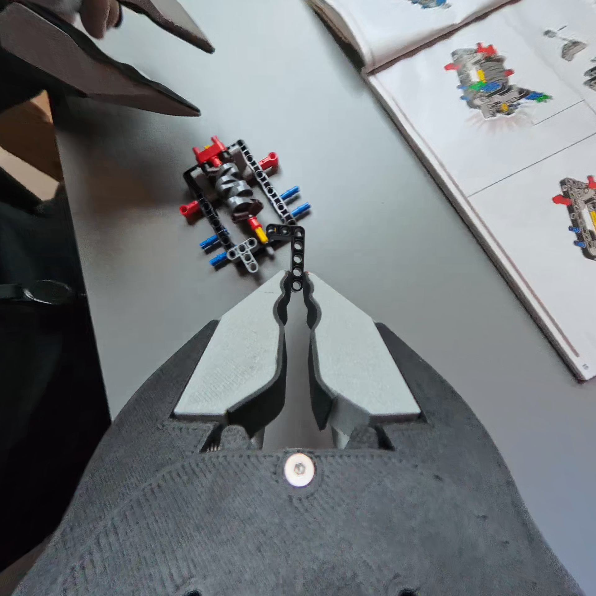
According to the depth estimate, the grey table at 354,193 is 19.2 centimetres from the camera.
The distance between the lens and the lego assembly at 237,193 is 16.8 centimetres.
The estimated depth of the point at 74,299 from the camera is 23.8 centimetres.
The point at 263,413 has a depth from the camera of 7.0 centimetres.
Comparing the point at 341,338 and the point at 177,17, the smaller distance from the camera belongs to the point at 341,338.
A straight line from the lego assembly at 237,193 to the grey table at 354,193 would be 8.8 centimetres long.
